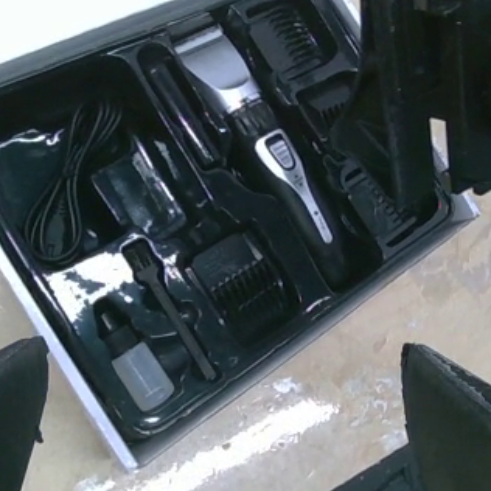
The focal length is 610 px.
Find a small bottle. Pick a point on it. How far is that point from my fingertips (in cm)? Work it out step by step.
Where the fingertips would meet: pixel (221, 350), depth ~ 14.8 cm
Small bottle: pixel (140, 370), depth ~ 30.4 cm
Forward = object depth - fingertip depth = 30.4 - 14.8 = 15.6 cm
Right of the fingertips ~ -4.9 cm
Down from the fingertips ~ 3.6 cm
Total distance = sqrt(forward**2 + right**2 + down**2) = sqrt(15.6**2 + (-4.9)**2 + 3.6**2) = 16.7 cm
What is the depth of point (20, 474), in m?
0.131
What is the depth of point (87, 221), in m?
0.348
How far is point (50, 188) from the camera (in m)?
0.343
